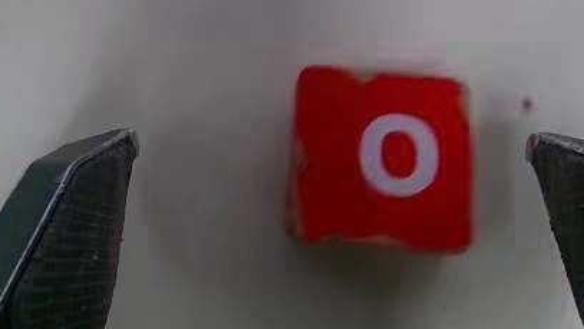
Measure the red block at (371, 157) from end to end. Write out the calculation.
Physical size ≈ 3.0 cm
Opposite edges: (293, 152), (471, 164)
Apparent size = √((471 − 293)² + (164 − 152)²) = 178 px
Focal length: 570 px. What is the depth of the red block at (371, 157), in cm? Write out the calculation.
Distance = focal length × physical size ÷ apparent size = 570 × 3.0 ÷ 178 = 9.6 cm
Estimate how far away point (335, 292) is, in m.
0.099
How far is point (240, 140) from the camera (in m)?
0.108
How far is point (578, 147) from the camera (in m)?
0.085
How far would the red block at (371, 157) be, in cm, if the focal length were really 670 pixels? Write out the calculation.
Distance = focal length × physical size ÷ apparent size = 670 × 3.0 ÷ 178 = 11.3 cm
